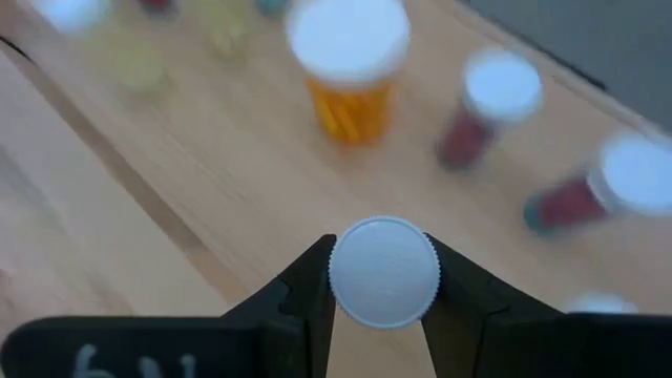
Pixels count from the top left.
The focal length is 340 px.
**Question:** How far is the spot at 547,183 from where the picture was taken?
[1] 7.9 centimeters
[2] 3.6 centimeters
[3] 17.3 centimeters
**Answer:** 3

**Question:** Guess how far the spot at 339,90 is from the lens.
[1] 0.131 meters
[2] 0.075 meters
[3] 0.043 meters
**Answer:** 1

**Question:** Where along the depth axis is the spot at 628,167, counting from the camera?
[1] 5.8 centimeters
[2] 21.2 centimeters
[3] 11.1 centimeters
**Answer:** 3

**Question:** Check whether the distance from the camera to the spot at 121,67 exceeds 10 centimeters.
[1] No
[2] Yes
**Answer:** 2

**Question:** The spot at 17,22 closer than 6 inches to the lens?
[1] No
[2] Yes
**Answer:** 1

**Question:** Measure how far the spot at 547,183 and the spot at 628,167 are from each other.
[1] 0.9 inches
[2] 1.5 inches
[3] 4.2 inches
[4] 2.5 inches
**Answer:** 4

